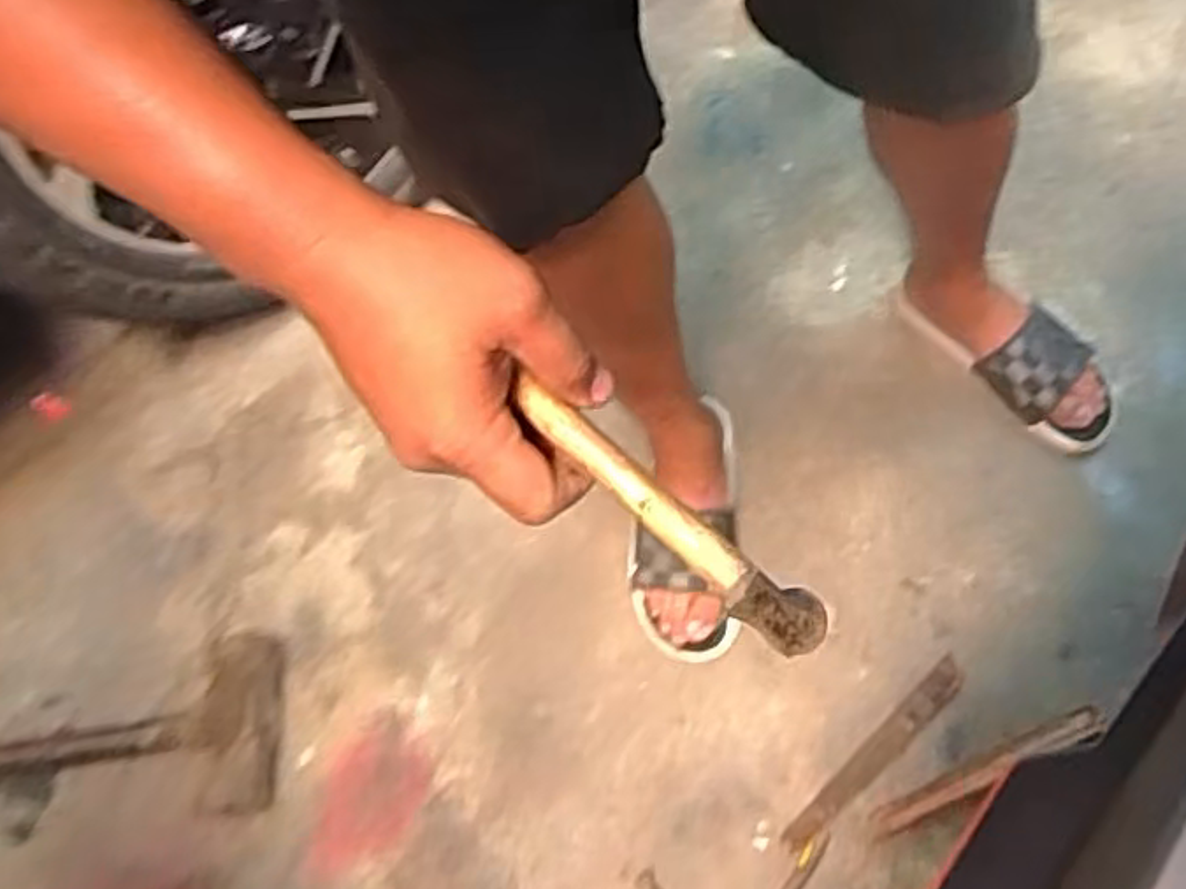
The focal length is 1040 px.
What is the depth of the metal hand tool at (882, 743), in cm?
100.7
